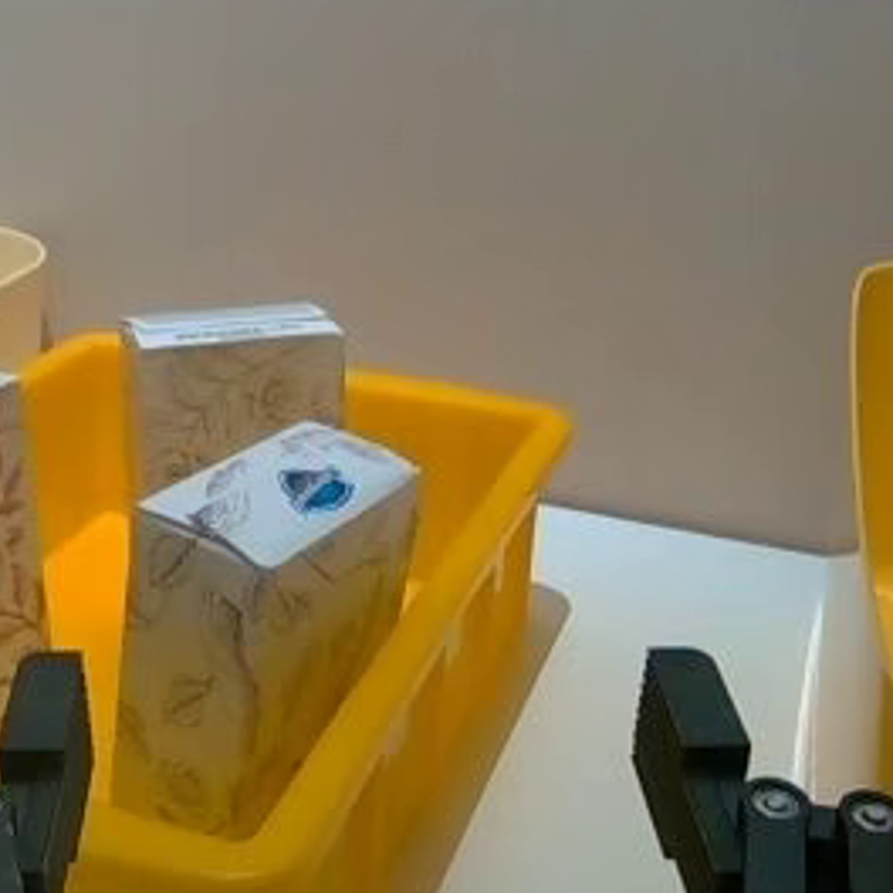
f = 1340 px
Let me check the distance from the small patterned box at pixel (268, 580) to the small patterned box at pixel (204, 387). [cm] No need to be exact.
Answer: Around 13 centimetres, point to point.
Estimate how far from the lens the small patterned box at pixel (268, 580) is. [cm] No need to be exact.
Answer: That's 26 centimetres.
